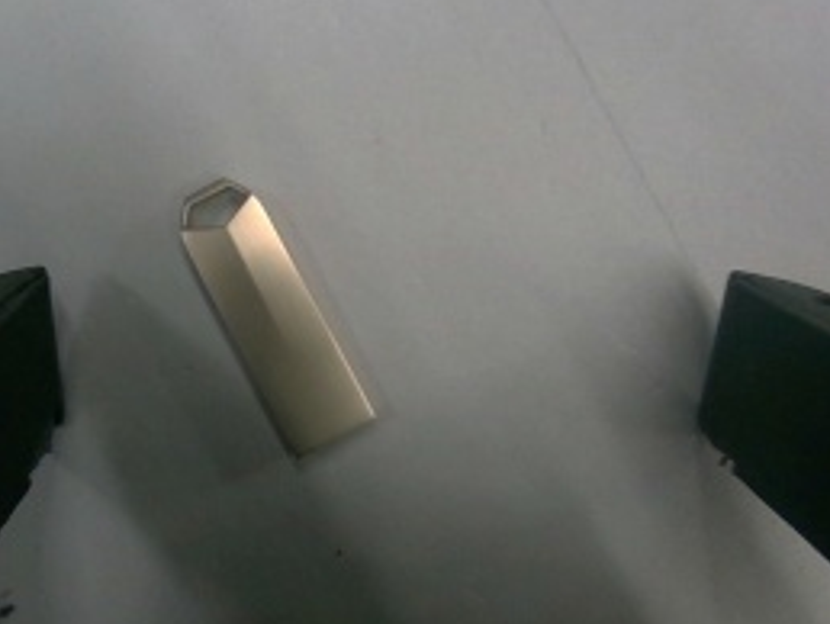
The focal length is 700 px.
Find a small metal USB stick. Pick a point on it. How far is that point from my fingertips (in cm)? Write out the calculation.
Where the fingertips would meet: at (369, 303), depth ≈ 11.2 cm
Small metal USB stick: at (278, 323), depth ≈ 9.8 cm
Ahead = object depth - fingertip depth = 9.8 - 11.2 = -1.4 cm
Right of the fingertips ≈ -1.4 cm
Down from the fingertips ≈ 0.2 cm
Straight-line distance = √(ahead² + right² + down²) = √((-1.4)² + (-1.4)² + 0.2²) = 2.0 cm
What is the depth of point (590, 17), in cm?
10.2
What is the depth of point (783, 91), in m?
0.10
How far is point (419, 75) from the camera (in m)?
0.10
